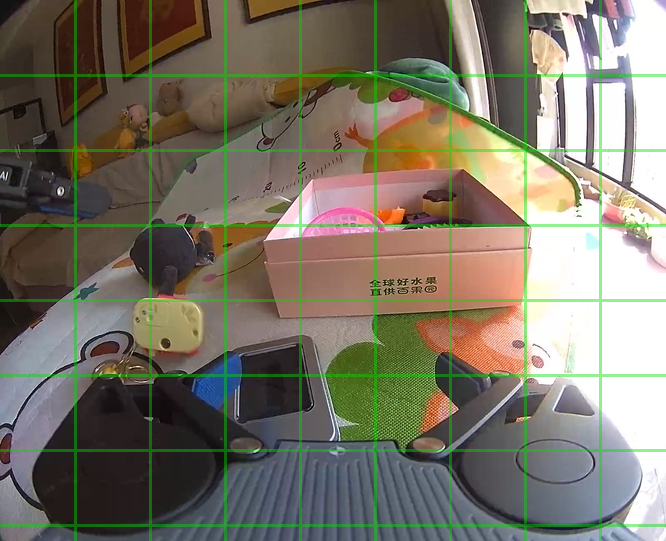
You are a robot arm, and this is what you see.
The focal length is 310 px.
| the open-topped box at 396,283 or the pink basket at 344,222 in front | the open-topped box |
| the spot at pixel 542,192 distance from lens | 337 mm |
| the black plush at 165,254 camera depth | 303 mm |
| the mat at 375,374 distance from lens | 190 mm |
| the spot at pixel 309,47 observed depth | 1104 mm |
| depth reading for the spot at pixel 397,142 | 484 mm |
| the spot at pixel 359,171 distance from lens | 528 mm |
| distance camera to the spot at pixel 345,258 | 215 mm |
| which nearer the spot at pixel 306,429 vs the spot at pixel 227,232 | the spot at pixel 306,429 |
